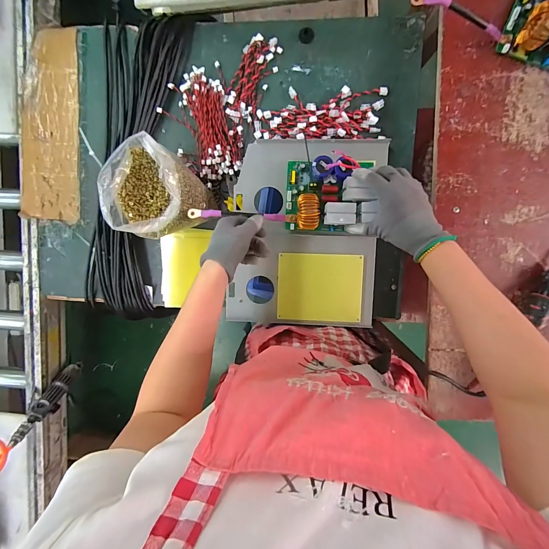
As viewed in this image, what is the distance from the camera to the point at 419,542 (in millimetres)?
182

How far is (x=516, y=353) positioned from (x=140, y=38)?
2.737 ft

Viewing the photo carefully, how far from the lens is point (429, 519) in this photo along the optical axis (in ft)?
0.626

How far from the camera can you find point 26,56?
0.592 m

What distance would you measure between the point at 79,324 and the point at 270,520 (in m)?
1.435

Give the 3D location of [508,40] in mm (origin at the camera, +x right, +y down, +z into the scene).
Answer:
(389, -392, 485)

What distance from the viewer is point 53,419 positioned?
72.3cm

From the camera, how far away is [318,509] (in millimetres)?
190

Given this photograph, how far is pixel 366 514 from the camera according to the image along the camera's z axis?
19.6 cm

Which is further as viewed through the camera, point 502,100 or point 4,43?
point 4,43

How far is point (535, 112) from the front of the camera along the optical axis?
507 mm

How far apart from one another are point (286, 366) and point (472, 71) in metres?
0.587

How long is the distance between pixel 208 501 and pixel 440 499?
5.88 inches

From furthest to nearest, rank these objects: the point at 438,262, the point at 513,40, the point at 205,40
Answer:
the point at 205,40 → the point at 513,40 → the point at 438,262

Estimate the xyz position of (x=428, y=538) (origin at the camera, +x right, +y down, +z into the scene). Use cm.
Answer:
(9.1, 15.5, 18.4)

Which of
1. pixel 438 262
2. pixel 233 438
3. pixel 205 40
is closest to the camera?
pixel 233 438

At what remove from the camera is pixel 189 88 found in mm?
578

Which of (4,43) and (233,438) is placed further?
(4,43)

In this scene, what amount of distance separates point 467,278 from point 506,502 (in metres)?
0.242

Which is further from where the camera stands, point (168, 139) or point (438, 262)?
point (168, 139)

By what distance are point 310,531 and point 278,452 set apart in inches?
1.89

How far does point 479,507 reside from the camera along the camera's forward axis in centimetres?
19.6

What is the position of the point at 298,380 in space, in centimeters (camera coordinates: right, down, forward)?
(2.3, 10.3, 29.3)
